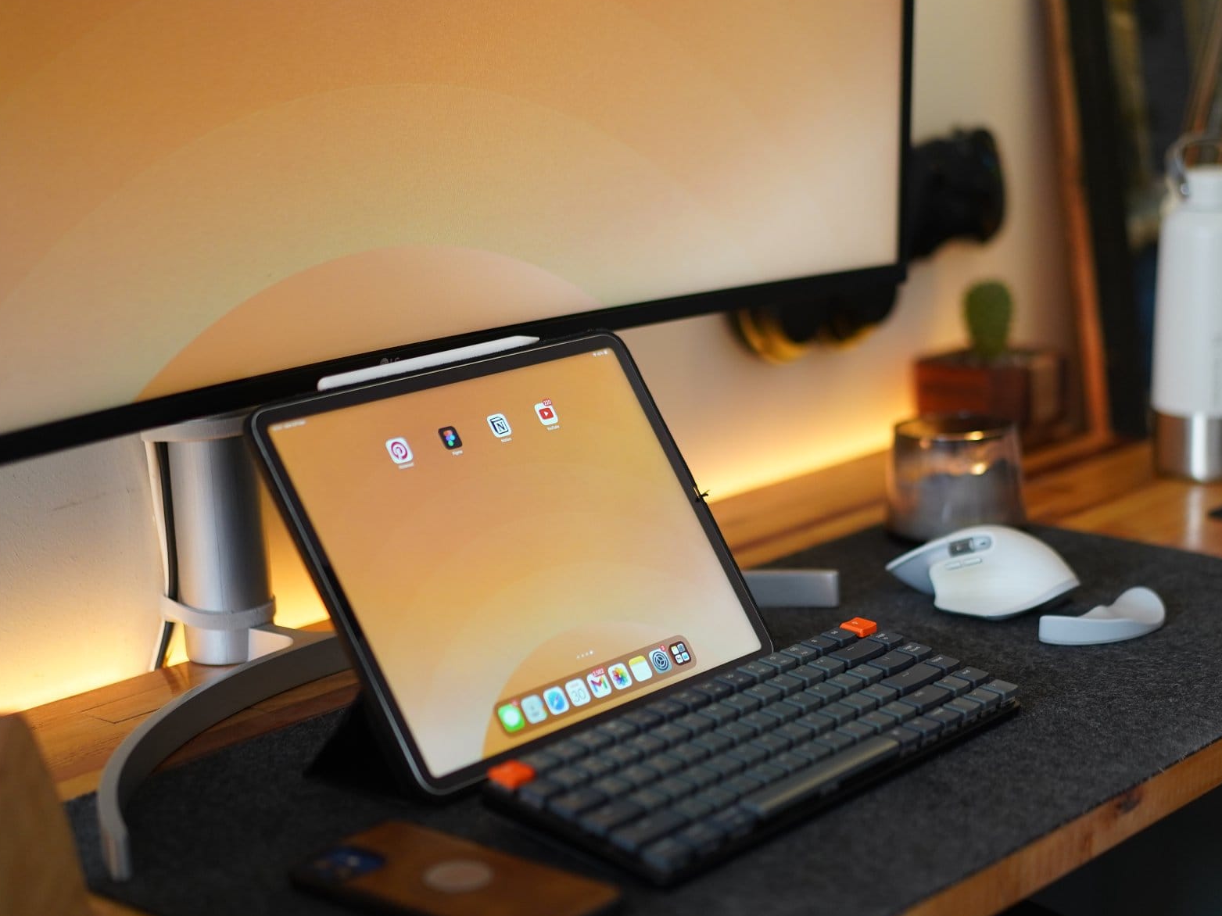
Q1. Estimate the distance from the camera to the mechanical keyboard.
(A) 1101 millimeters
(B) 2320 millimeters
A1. A

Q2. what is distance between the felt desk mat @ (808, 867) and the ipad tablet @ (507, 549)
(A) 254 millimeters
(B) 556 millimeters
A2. A

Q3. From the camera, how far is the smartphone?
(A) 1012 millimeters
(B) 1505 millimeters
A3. A

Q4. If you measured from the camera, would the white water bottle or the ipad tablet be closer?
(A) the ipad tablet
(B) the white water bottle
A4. A

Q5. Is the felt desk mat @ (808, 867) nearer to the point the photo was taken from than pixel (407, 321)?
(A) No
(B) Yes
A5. B

